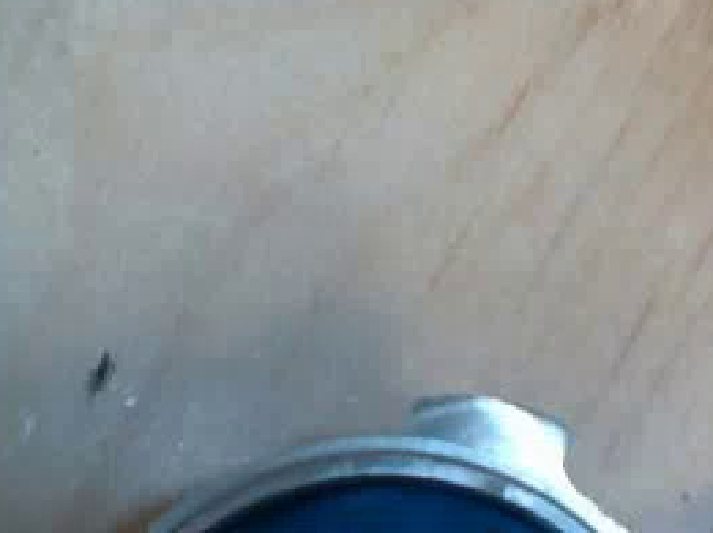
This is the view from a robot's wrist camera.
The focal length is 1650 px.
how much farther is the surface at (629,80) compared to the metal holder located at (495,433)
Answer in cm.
2.8 cm
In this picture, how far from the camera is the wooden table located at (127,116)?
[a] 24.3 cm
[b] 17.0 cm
b
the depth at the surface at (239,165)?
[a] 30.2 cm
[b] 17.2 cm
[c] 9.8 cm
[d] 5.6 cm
b
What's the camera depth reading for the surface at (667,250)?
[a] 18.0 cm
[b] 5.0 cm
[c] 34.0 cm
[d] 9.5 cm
a
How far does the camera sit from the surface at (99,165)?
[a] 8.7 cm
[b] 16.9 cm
b
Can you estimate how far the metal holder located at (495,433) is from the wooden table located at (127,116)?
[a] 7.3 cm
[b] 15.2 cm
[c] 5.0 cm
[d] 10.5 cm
c
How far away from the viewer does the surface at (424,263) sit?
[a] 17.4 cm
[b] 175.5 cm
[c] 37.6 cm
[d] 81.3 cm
a
